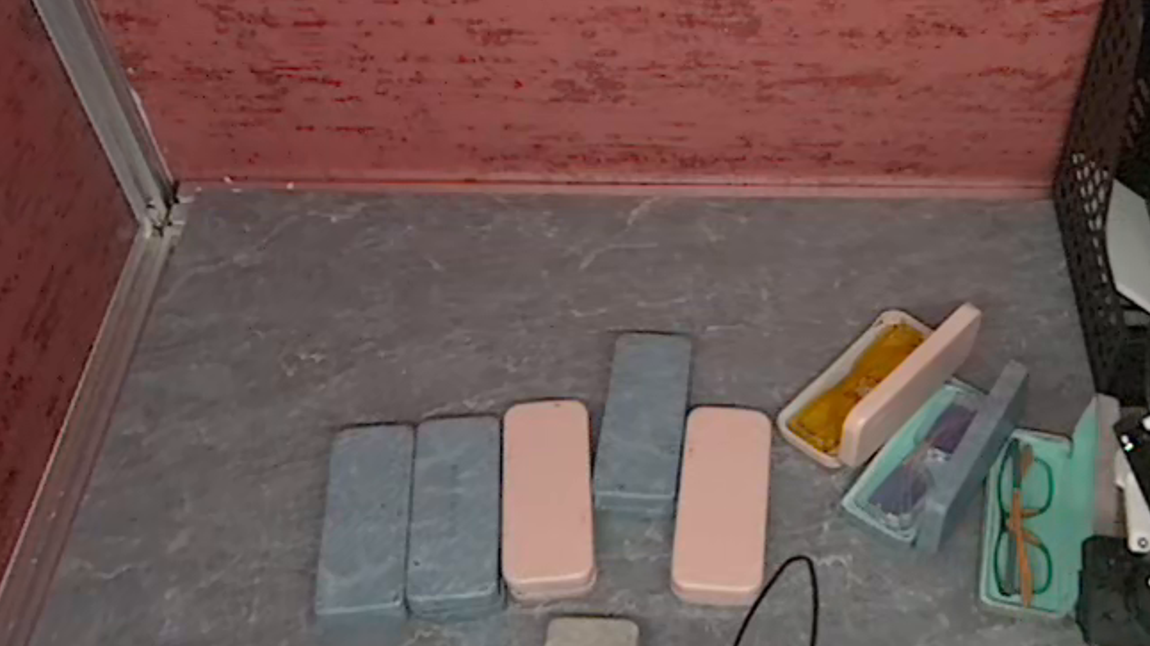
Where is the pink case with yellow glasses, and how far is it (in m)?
(882, 379), 0.993 m
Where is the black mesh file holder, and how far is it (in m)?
(1140, 194), 1.215 m
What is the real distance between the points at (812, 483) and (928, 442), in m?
0.098
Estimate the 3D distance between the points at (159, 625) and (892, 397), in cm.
57.2
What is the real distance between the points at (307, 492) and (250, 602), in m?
0.100
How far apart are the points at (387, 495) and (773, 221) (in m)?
0.452
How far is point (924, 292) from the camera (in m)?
1.167
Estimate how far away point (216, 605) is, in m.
0.961
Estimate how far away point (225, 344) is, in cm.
111.6
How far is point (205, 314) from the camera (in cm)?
115.0
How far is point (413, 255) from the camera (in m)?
1.189
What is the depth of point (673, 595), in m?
0.957
